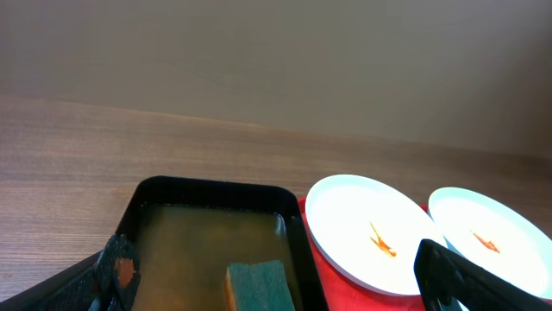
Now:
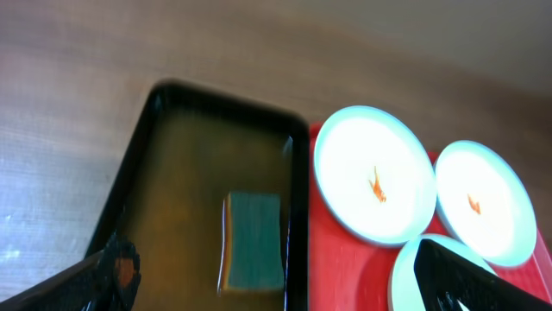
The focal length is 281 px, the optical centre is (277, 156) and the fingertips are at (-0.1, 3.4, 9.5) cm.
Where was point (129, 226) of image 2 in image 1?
out of view
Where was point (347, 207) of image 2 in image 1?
[358, 266]
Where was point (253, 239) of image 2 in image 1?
[262, 309]
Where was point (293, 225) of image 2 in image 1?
[304, 294]
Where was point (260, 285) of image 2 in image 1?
out of view
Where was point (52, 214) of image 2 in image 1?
out of view
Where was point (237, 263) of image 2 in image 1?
out of view
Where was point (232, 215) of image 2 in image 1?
[233, 288]
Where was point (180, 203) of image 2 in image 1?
[175, 293]
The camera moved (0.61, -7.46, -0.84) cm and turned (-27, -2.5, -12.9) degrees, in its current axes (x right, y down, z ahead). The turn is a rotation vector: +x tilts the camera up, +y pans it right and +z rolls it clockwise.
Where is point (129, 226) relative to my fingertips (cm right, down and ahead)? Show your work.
In image 1: out of view, so can't triangulate
Estimated depth ~ 26.2 cm
Right of the camera = (x - centre x) * depth / focal length = (129 - 277) * 26.2 / 281 = -13.8 cm
Down from the camera = (y - centre y) * depth / focal length = (226 - 156) * 26.2 / 281 = 6.5 cm
Offset = (right, down, depth) - fingertips = (-13.8, 6.5, 26.2) - (-0.1, 3.4, 9.5) = (-13.7, 3.1, 16.7) cm
Is that point where the fingertips would close? no
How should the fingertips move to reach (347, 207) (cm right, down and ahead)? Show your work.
In image 1: (358, 266)
Lens distortion: small
Corrected for the turn = (358, 266) rotated by (27, 2.5, 12.9) degrees = (354, 145)
Disparity in y = 145 - 207 = -62 px
Pixels from centre = 145 - 156 = -11 px
Depth = (focal length * move down - pixels from centre * move ahead) / disparity = (281 * (-7.46) - (-11) * (-0.84)) / (-62) = (-2096.26 - 9.24) / (-62) = -2105.5 / (-62) = 34.0 cm
Right of the camera = (x - centre x) * depth / focal length = (347 - 277) * 34.0 / 281 = 8.5 cm
Down from the camera = (y - centre y) * depth / focal length = (207 - 156) * 34.0 / 281 = 6.2 cm
Offset = (right, down, depth) - fingertips = (8.5, 6.2, 34.0) - (-0.1, 3.4, 9.5) = (8.6, 2.8, 24.5) cm
Is that point where the fingertips would close? no
